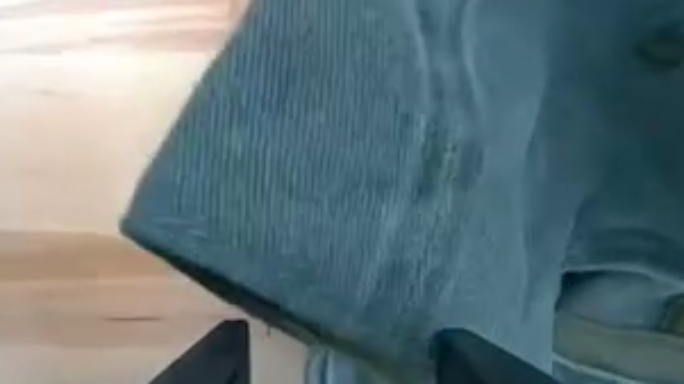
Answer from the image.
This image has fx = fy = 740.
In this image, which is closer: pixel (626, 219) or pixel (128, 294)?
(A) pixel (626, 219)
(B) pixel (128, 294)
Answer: A
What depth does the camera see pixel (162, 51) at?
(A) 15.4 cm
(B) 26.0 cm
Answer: A
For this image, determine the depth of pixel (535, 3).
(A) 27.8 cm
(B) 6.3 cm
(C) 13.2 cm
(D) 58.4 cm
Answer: C
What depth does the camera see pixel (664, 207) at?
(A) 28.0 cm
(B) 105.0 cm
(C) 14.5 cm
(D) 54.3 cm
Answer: C
